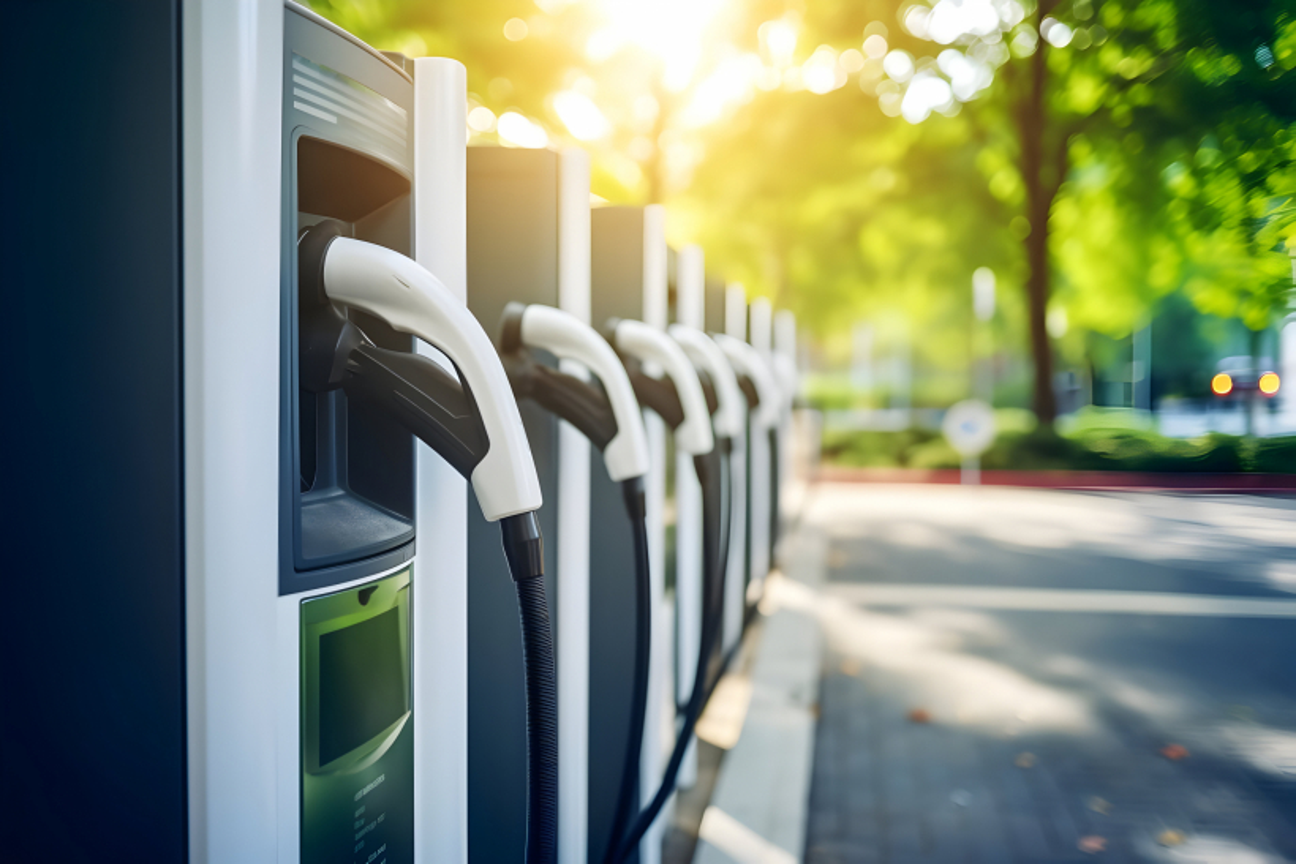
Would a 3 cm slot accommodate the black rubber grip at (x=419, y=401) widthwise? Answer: No.
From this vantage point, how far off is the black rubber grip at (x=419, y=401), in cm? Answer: Approximately 97.6 cm.
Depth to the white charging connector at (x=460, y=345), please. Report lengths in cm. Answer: Approximately 94.2 cm.
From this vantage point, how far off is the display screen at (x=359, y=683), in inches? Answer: Approximately 38.7 in.
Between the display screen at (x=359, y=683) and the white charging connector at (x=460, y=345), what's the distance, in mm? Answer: Approximately 283 mm.
